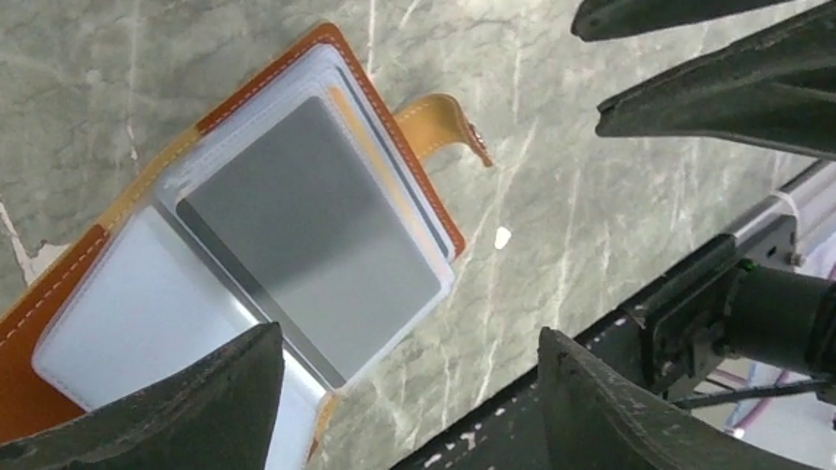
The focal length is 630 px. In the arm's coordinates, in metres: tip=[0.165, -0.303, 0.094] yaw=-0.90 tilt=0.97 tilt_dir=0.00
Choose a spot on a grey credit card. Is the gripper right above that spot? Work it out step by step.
Grey credit card: at (314, 239)
Going straight down, the gripper lands at: (277, 291)
Error right in the picture ≈ 0.012 m
Error up in the picture ≈ 0.015 m
Picture right, in the arm's axes = (cos(yaw), sin(yaw)) = (cos(-0.90), sin(-0.90)) = (0.622, -0.783)
Picture up, in the arm's axes = (-sin(yaw), cos(yaw)) = (0.783, 0.622)
Move = error right * picture right + error up * picture up = 0.012 * (0.622, -0.783) + 0.015 * (0.783, 0.622) = (0.019, 0.000) m
Target = tip + move = (0.165, -0.303) + (0.019, 0.000) = (0.184, -0.303) m
Length of the move = sqrt(0.019^2 + 0.000^2) = 0.019 m
Lined up (within 0.02 m)? 0.019 < 0.02, so yes
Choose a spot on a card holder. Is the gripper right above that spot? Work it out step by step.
Card holder: at (94, 334)
Going straight down, the gripper lands at: (277, 291)
Error right in the picture ≈ -0.056 m
Error up in the picture ≈ 0.001 m
Picture right, in the arm's axes = (cos(yaw), sin(yaw)) = (cos(-0.90), sin(-0.90)) = (0.622, -0.783)
Picture up, in the arm's axes = (-sin(yaw), cos(yaw)) = (0.783, 0.622)
Move = error right * picture right + error up * picture up = -0.056 * (0.622, -0.783) + 0.001 * (0.783, 0.622) = (-0.034, 0.044) m
Target = tip + move = (0.165, -0.303) + (-0.034, 0.044) = (0.131, -0.259) m
Length of the move = sqrt((-0.034)^2 + 0.044^2) = 0.056 m
Lined up (within 0.02 m)? 0.056 >= 0.02, so no
